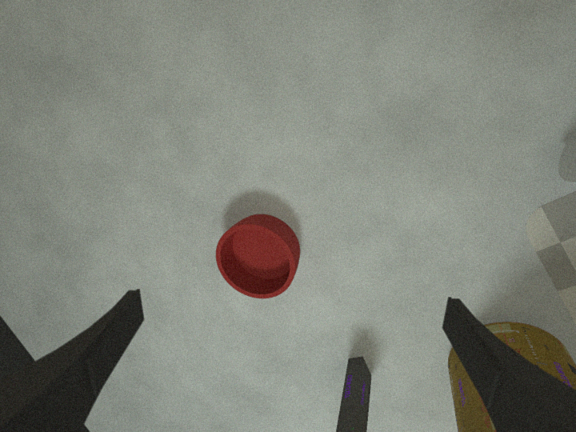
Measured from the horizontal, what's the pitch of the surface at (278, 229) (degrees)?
87°

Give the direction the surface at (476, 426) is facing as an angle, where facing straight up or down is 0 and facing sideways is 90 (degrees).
90°

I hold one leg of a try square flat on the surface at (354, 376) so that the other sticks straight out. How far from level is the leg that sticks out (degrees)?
0°

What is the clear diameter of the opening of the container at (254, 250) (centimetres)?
5 centimeters

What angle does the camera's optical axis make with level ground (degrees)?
63°

